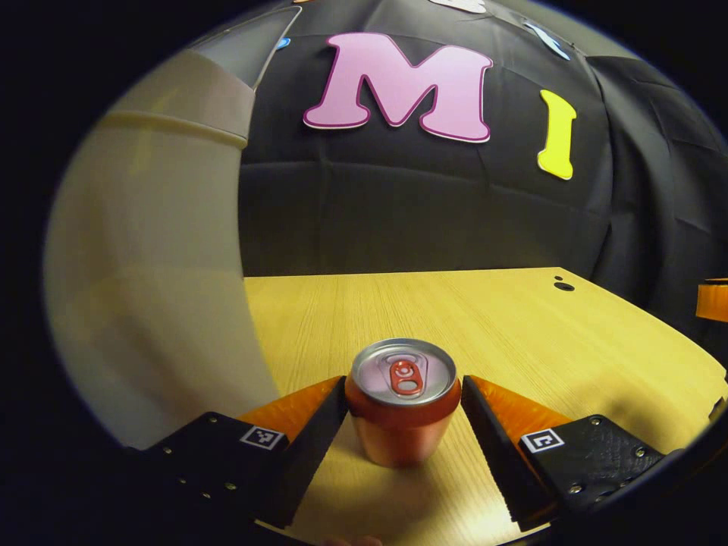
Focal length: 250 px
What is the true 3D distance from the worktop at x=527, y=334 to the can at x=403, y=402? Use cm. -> 29.8 centimetres
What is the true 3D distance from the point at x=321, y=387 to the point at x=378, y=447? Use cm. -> 5.4 centimetres
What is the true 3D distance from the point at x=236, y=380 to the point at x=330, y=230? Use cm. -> 36.6 centimetres
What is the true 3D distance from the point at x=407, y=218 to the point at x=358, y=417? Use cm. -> 41.6 centimetres
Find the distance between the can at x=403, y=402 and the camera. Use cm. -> 9.0 centimetres
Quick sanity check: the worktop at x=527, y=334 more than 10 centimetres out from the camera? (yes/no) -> yes
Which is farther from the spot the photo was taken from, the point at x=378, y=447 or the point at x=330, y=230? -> the point at x=330, y=230
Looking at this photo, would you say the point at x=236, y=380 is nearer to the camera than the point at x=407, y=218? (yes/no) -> yes
